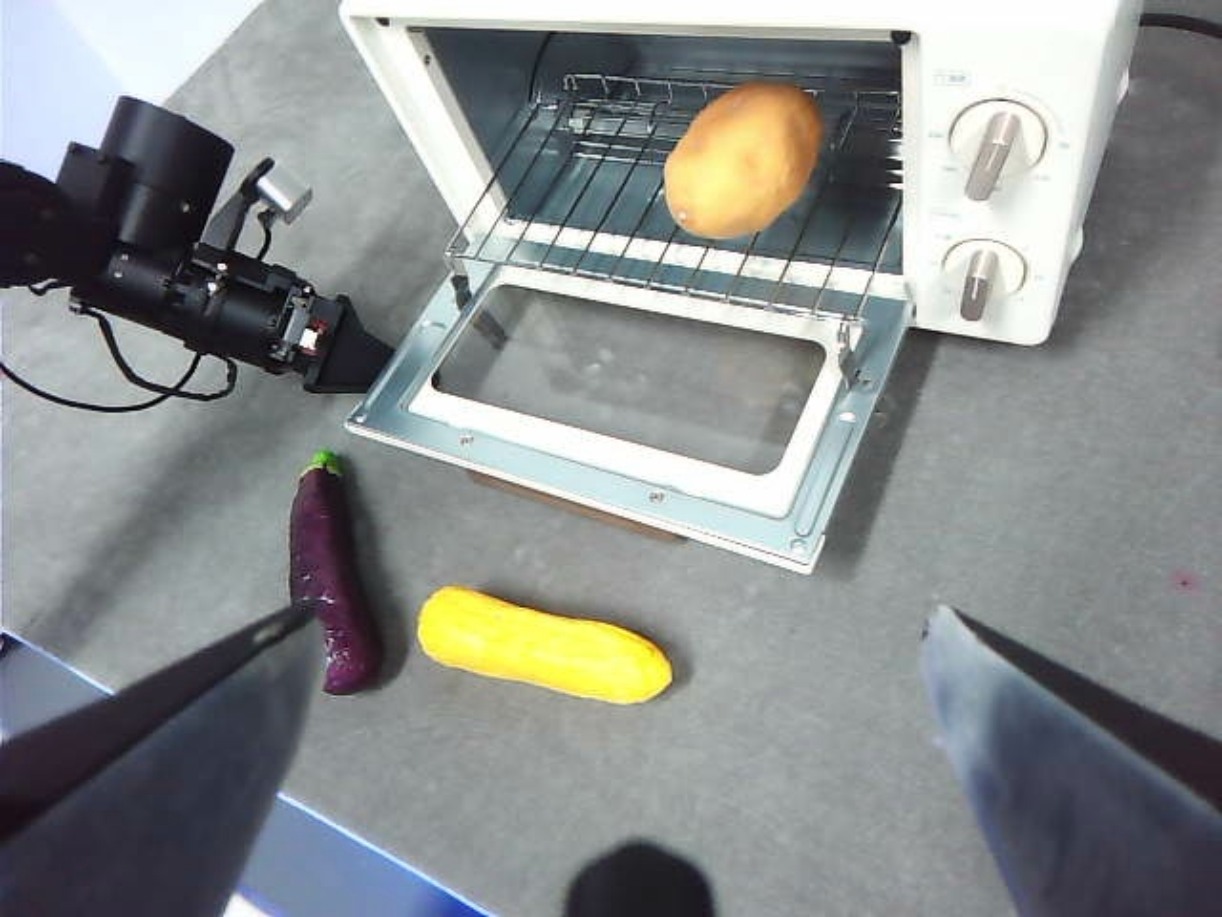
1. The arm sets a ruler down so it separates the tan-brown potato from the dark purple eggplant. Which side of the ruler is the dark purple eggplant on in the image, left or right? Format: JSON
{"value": "left"}
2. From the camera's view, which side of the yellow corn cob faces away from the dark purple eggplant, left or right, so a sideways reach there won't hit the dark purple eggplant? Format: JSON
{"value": "right"}
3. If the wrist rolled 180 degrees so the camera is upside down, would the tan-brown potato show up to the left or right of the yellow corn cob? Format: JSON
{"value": "left"}
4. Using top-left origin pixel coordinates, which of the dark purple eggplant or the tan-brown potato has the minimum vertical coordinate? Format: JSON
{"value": "the tan-brown potato"}
